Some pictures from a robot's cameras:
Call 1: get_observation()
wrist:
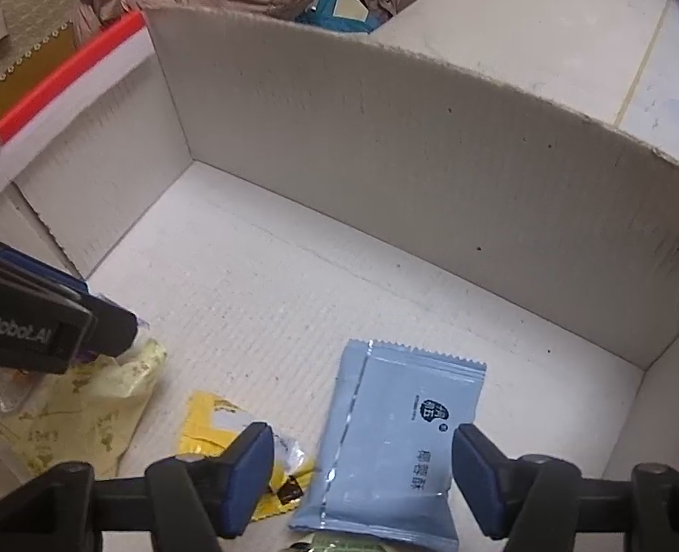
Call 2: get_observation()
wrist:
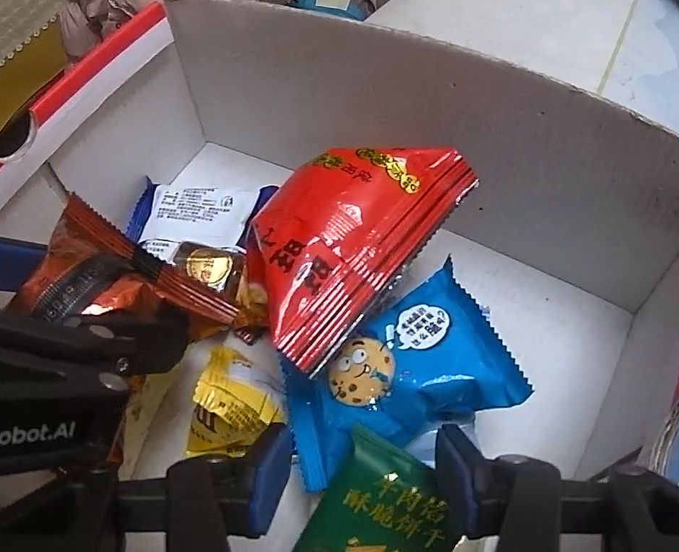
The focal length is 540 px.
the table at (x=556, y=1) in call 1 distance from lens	15.3 inches
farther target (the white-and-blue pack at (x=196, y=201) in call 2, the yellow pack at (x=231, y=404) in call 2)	The white-and-blue pack
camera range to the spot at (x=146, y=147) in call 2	10.9 inches
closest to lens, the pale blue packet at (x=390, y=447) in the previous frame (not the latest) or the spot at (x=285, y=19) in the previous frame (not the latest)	The pale blue packet at (x=390, y=447) in the previous frame (not the latest)
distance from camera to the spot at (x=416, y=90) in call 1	7.1 inches
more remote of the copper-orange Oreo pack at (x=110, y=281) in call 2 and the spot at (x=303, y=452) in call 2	The spot at (x=303, y=452) in call 2
